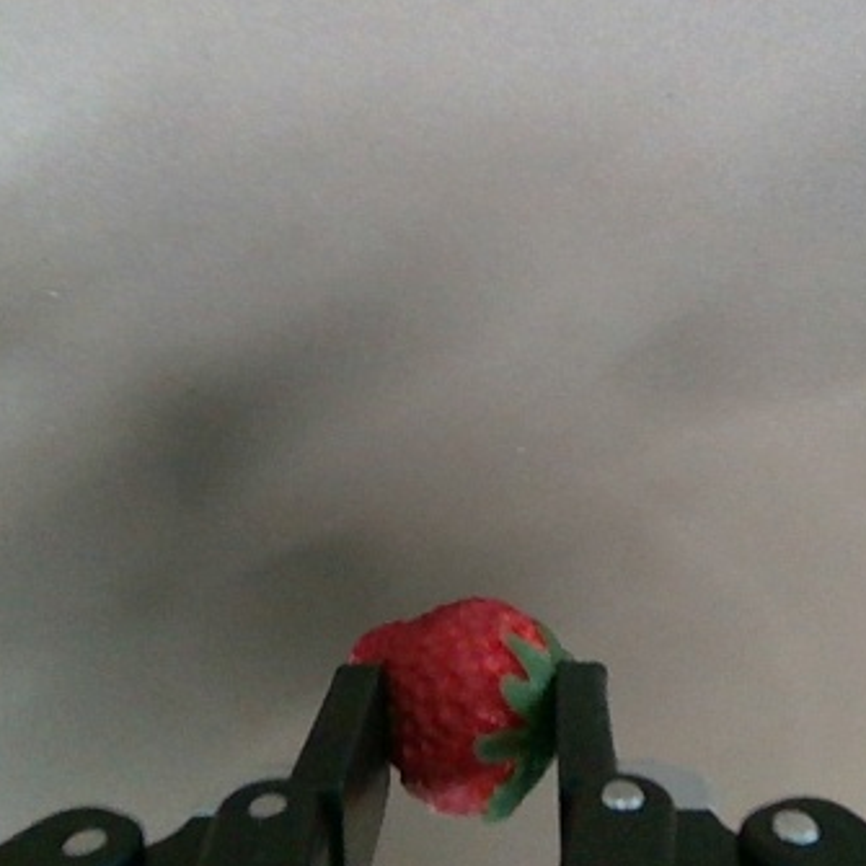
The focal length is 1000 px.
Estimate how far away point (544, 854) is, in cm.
30.4
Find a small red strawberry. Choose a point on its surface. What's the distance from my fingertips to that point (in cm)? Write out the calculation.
Where the fingertips would meet: pixel (470, 712), depth ≈ 16.4 cm
Small red strawberry: pixel (469, 665), depth ≈ 15.1 cm
Ahead = object depth - fingertip depth = 15.1 - 16.4 = -1.3 cm
Right of the fingertips ≈ 0.1 cm
Down from the fingertips ≈ -1.2 cm
Distance = √(ahead² + right² + down²) = √((-1.3)² + 0.1² + (-1.2)²) = 1.8 cm
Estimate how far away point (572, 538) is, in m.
0.27
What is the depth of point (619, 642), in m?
0.28
